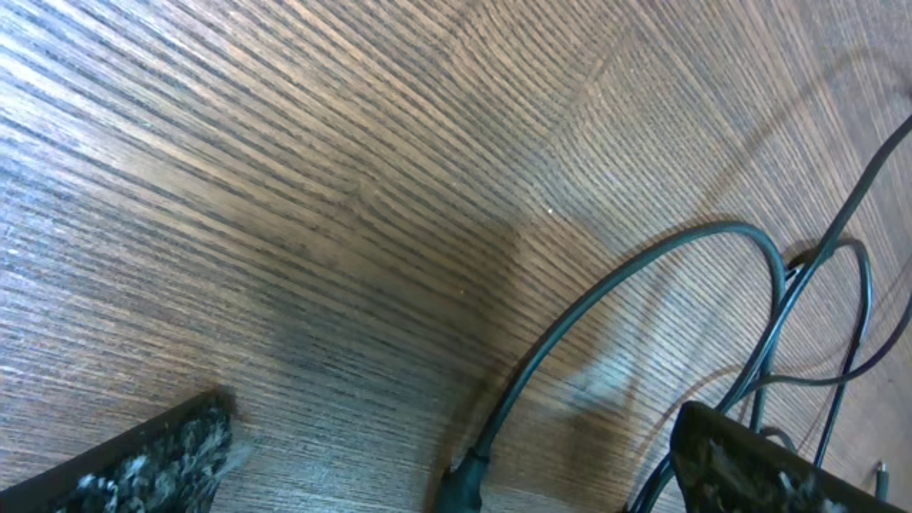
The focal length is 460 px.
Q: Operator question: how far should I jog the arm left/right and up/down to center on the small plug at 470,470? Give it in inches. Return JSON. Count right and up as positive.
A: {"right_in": 0.2, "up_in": -1.7}
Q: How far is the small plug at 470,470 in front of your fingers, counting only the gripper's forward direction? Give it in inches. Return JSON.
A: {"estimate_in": 0.9}
